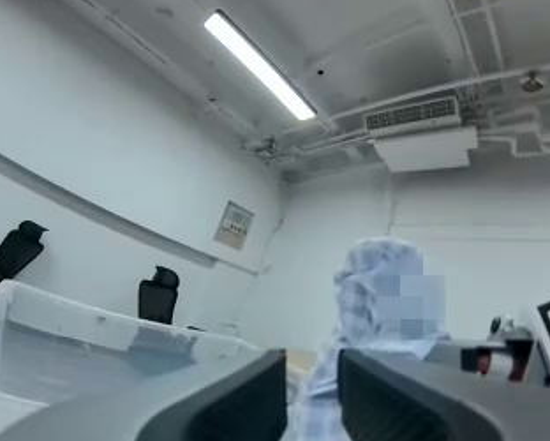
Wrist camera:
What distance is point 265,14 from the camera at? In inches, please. Roughly 80.8 inches
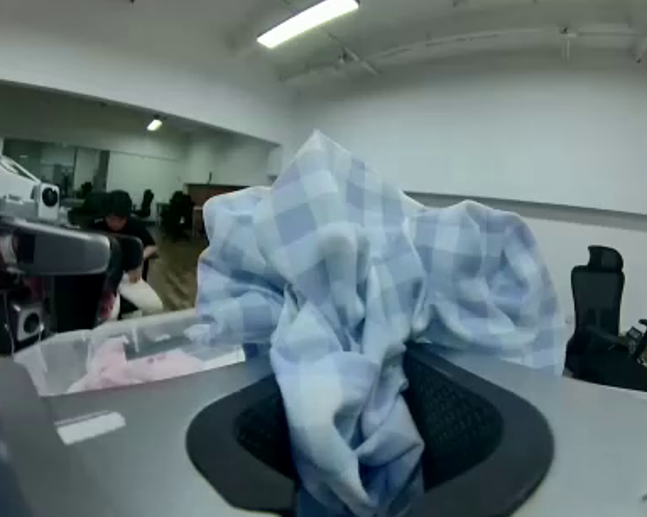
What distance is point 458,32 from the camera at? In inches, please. Roughly 63.8 inches
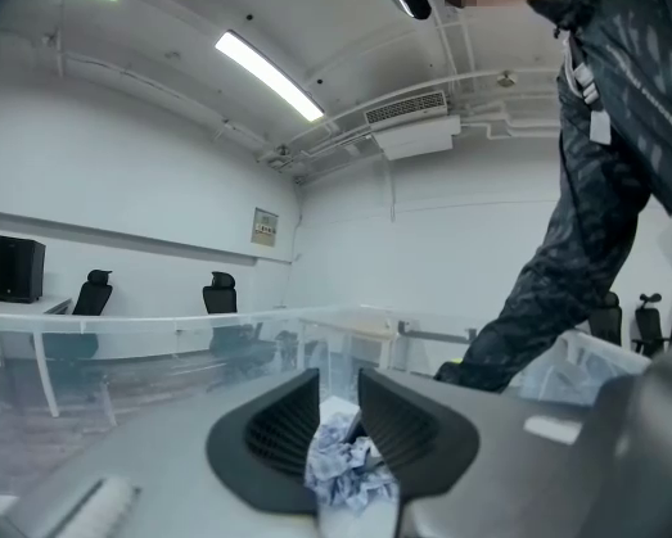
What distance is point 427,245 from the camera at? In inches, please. Roughly 86.8 inches
